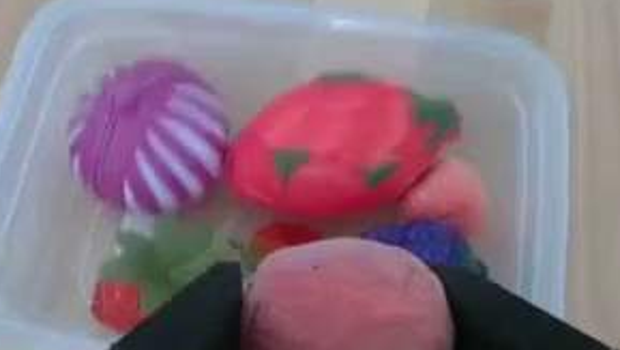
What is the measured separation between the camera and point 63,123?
0.23m

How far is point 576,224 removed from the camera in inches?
9.88

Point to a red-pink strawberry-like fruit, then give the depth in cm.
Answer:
(340, 142), 21.2 cm

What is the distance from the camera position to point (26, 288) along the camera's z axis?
226mm

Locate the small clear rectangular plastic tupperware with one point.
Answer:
(28, 172)

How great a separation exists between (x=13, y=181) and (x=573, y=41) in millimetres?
215

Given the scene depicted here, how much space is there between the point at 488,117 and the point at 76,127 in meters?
0.14

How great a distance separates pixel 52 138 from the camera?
227mm

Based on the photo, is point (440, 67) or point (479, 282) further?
point (440, 67)

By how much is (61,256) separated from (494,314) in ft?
0.63

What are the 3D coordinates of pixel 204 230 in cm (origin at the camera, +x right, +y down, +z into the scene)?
(-3.5, 1.8, 22.7)

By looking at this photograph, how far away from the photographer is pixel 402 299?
0.09 m

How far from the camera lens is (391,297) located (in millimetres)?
87

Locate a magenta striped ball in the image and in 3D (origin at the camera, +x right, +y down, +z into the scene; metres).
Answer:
(151, 134), at (-0.051, -0.013, 0.219)

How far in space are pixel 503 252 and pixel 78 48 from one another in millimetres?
153

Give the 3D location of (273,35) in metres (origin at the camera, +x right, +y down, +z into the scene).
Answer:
(-0.012, -0.045, 0.224)

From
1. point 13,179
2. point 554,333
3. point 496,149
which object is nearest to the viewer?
point 554,333

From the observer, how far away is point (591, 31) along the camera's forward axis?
0.28 metres

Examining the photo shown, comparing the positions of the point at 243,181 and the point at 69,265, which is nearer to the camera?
the point at 243,181

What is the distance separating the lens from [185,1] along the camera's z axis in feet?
0.74
